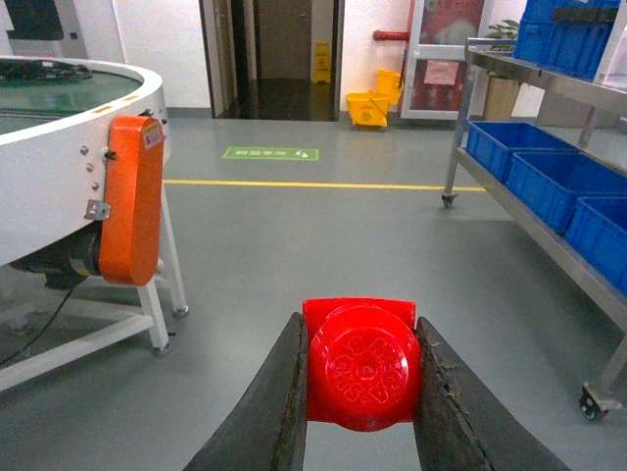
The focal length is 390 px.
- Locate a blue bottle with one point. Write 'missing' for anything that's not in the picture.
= missing
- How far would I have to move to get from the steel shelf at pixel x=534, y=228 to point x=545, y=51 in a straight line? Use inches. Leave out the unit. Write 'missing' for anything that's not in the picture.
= 32.1
